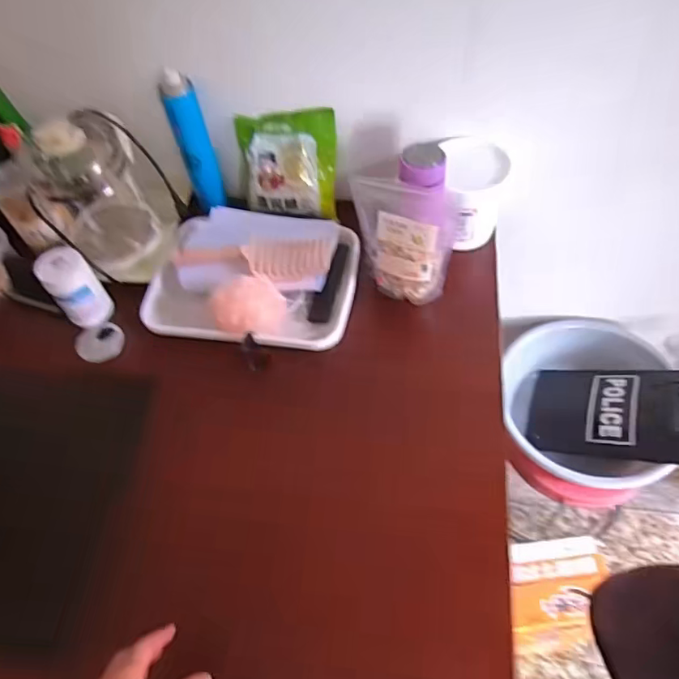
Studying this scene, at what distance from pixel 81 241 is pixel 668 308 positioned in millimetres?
1189

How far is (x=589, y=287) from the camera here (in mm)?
1267

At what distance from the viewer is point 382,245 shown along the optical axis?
748 mm

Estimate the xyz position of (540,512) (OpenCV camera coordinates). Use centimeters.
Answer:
(51.4, 44.2, 136.6)

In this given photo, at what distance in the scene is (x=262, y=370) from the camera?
77.1 cm

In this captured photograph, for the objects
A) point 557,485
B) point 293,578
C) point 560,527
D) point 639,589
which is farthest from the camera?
point 560,527

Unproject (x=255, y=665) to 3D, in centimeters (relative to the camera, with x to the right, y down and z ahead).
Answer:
(-8.1, 31.6, 51.8)

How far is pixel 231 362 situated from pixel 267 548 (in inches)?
11.16

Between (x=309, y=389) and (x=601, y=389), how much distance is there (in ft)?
2.153

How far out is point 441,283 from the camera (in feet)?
2.587

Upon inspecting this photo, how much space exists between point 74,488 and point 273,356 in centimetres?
45.9

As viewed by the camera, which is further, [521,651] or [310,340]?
[521,651]

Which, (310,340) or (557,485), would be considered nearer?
(310,340)

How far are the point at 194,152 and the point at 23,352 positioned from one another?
420 mm

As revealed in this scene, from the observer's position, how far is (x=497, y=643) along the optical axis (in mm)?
551

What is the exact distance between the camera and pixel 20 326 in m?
0.864

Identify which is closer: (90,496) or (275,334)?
(275,334)

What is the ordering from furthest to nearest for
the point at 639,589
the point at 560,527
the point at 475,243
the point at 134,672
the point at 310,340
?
the point at 560,527 > the point at 475,243 > the point at 310,340 > the point at 134,672 > the point at 639,589

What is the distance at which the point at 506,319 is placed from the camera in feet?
4.517

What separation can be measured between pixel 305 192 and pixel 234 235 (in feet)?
0.483

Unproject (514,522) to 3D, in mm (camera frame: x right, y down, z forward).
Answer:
(451, 472, 1381)

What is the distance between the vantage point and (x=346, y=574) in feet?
1.905

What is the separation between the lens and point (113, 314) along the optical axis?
0.851m
